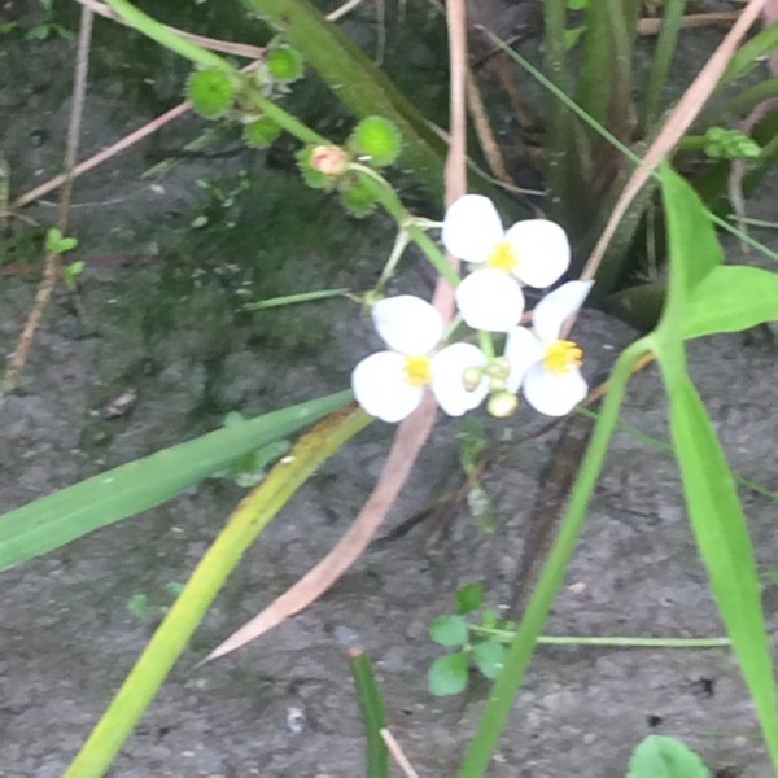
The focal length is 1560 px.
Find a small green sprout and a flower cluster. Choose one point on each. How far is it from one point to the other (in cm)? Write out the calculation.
Small green sprout: at (464, 645), depth: about 29.7 cm
Flower cluster: at (481, 311), depth: about 24.9 cm
Offset in the image plane: about 6.1 cm
Depth offset = 29.7 - 24.9 = 4.8 cm
Total distance = sqrt(offset in the image plane^2 + depth offset^2) = sqrt(6.1^2 + 4.8^2) = 7.8 cm
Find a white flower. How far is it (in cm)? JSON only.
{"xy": [415, 363], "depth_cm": 26.2}
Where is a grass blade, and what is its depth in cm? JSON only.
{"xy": [209, 588], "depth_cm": 25.8}
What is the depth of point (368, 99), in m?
0.29
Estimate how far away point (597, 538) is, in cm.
31.2
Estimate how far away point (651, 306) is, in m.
0.31
